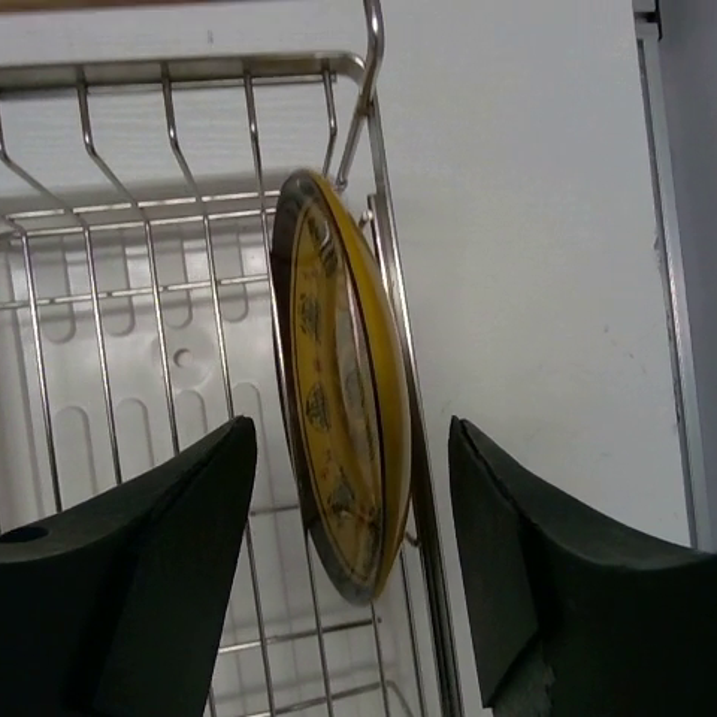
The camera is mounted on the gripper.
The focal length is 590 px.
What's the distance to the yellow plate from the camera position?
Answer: 24cm from the camera.
